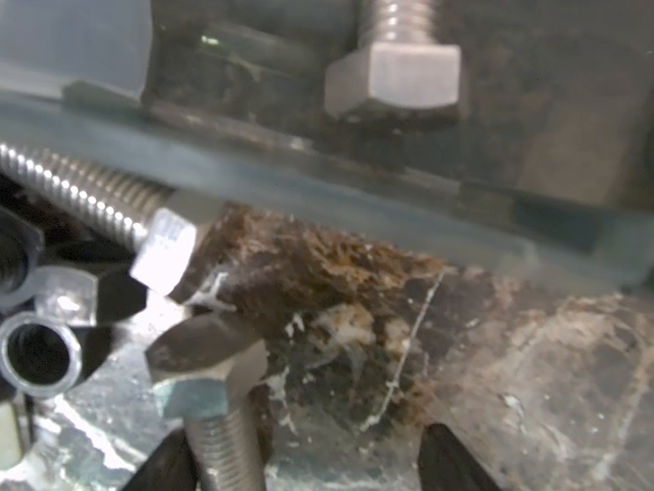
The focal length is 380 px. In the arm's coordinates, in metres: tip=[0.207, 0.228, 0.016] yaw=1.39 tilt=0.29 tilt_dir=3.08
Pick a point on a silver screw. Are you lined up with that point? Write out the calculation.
Silver screw: at (227, 457)
Going straight down, the gripper lands at: (306, 427)
Error right in the image ≈ -0.017 m
Error up in the image ≈ 0.005 m (measured in the arm's xy plane; from this camera angle, the point appears below the landing spot)
Image right, in the arm's axes = (cos(yaw), sin(yaw)) = (cos(1.39), sin(1.39)) = (0.180, 0.984)
Image up, in the arm's axes = (-sin(yaw), cos(yaw)) = (-0.984, 0.180)
Move = error right × image right + error up × image up = -0.017 × (0.180, 0.984) + 0.005 × (-0.984, 0.180) = (-0.008, -0.016) m
Goal = tip + move = (0.207, 0.228) + (-0.008, -0.016) = (0.199, 0.212) m
Distance to move = √((-0.008)² + (-0.016)²) = 0.018 m
Lined up (within 0.02 m)? 0.018 < 0.02, so yes
